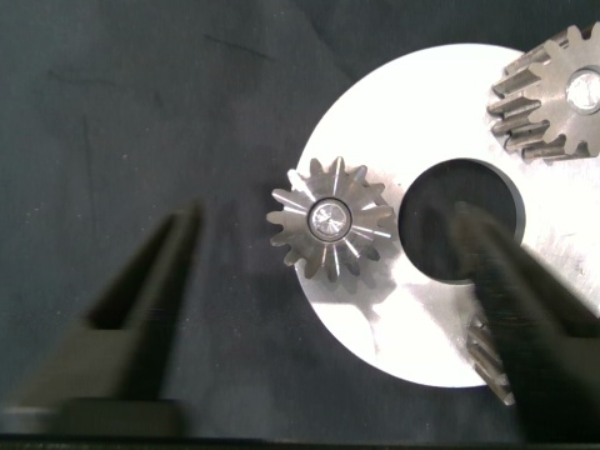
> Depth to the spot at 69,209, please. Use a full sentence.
The image puts the spot at 69,209 at a depth of 6.7 inches.
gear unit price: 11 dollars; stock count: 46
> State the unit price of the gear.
The unit price of the gear is 11 dollars.
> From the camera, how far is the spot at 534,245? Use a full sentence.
Relative to the camera, the spot at 534,245 sits at a depth of 6.4 inches.
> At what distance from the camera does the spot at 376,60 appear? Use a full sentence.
The estimated depth of the spot at 376,60 from the camera is 6.4 inches.
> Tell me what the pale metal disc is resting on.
A dark, scuffed surface.
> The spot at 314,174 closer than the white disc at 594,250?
Yes.
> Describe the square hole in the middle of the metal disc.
The hole in the middle of the disc is round, not square.
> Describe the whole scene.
A shiny, pale metal disc with a round hole in its middle lies on a dark, scuffed surface, with metal gears on it. One gear sits at the disc's left edge, another is at the upper right, and a third is partly hidden at the lower right. Blurry dark gripper fingers reach in from the bottom of the view.
